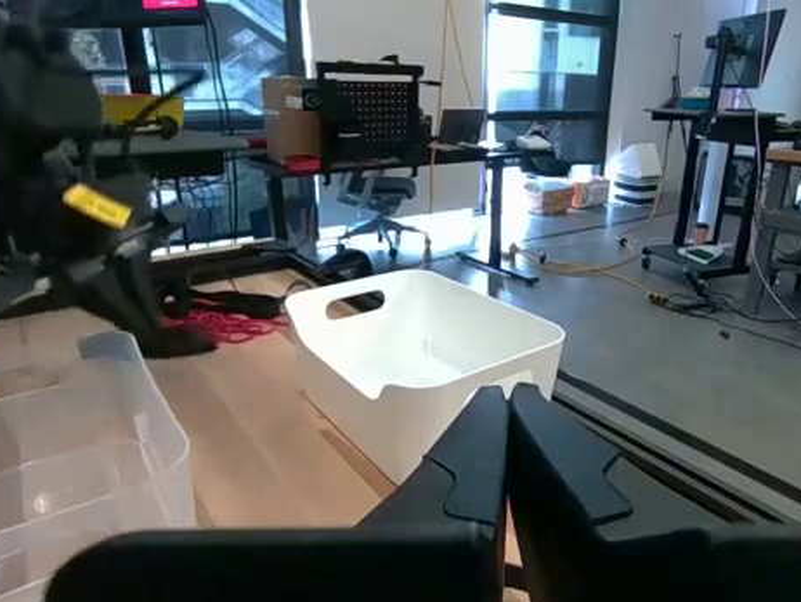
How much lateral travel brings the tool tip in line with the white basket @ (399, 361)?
Left: 6.5cm
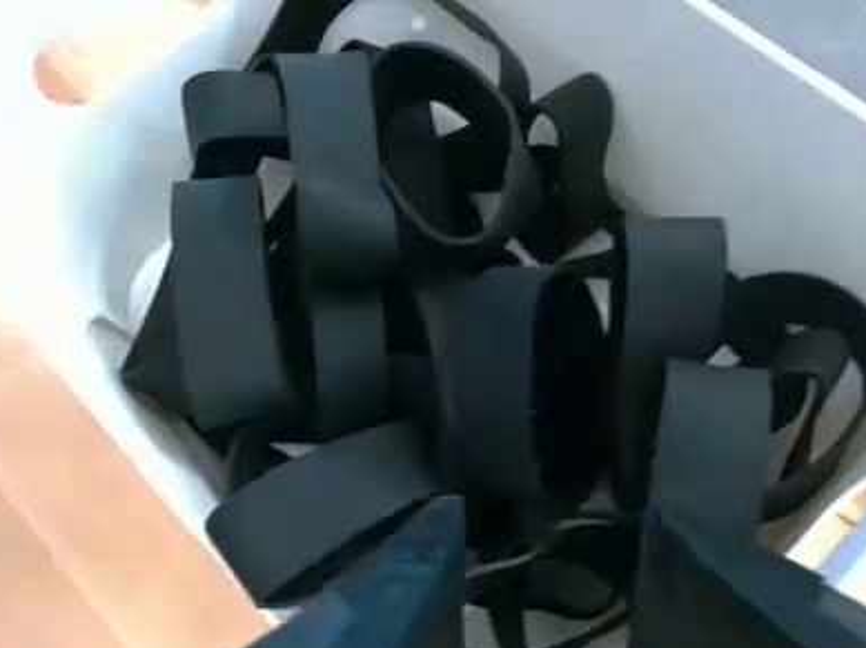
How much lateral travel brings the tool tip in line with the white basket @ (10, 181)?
Left: 12.4cm
